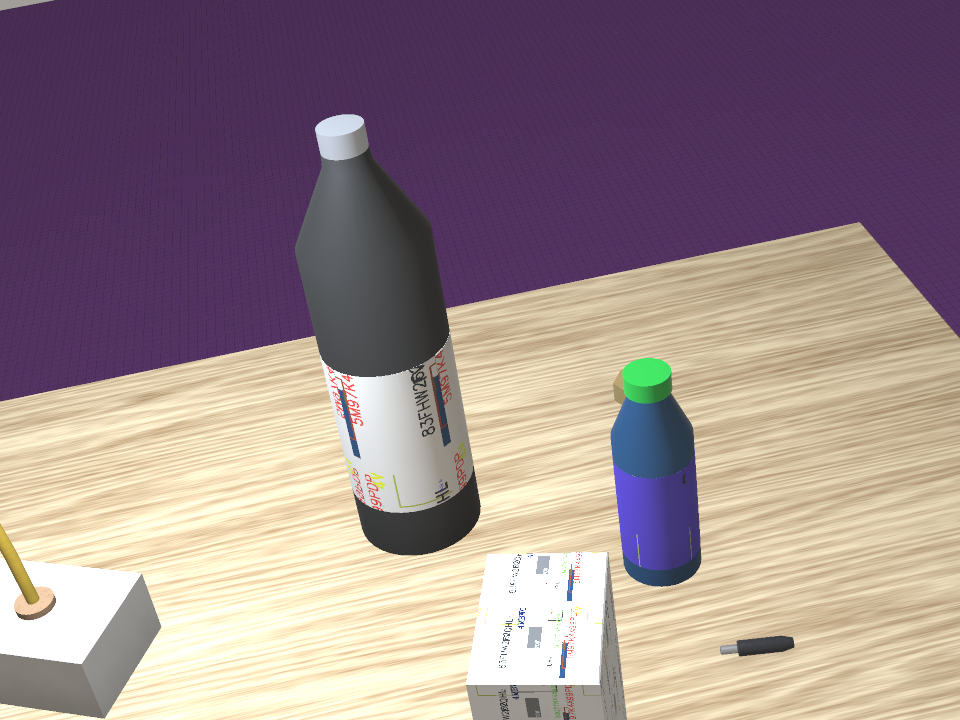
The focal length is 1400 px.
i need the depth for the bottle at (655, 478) About 87.3 centimeters from the camera.
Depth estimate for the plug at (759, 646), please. The plug at (759, 646) sits about 86.1 centimeters away.
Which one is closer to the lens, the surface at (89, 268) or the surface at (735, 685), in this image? The surface at (735, 685), I think.
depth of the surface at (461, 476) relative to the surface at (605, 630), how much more Around 26.9 centimeters, I think.
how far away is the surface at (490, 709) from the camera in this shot Roughly 68.0 centimeters.
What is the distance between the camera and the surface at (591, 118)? About 368.2 centimeters.
